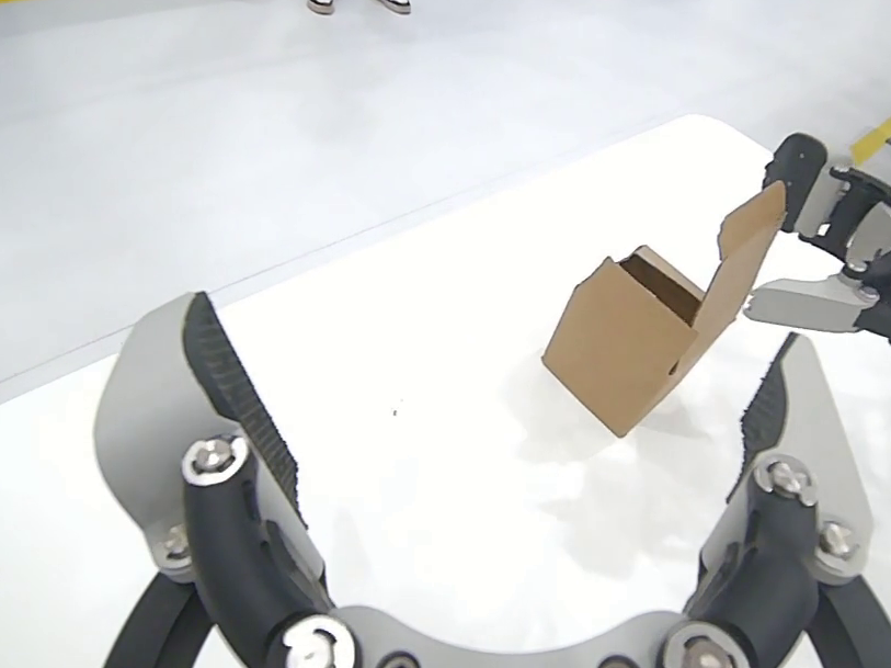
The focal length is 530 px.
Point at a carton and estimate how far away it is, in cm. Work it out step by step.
Pixel: (631, 331)
Opposite edges: (571, 392), (779, 183)
Apparent size = sqrt((779 - 571)^2 + (392 - 183)^2) = 295 px
Actual size ≈ 18.4 cm
Distance from the camera = focal length * actual size / apparent size = 530 * 18.4 / 295 = 33.1 cm
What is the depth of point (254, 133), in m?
1.57
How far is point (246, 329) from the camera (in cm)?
35.5
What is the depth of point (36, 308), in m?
1.06
